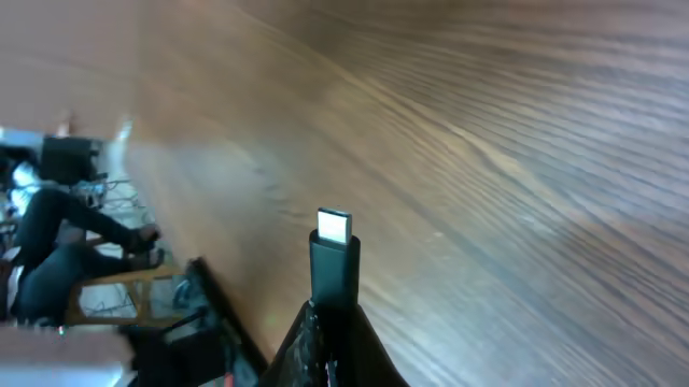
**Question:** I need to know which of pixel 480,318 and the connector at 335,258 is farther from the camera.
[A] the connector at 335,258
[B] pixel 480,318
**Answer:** [B] pixel 480,318

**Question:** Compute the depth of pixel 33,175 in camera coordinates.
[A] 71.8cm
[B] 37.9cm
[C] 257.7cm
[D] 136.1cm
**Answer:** [C] 257.7cm

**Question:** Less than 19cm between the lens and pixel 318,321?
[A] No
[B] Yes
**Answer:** [B] Yes

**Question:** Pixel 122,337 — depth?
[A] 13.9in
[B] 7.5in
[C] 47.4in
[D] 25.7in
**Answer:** [A] 13.9in

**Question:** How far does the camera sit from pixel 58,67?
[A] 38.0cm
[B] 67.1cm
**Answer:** [B] 67.1cm

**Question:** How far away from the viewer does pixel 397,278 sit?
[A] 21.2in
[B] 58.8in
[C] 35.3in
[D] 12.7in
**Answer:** [D] 12.7in

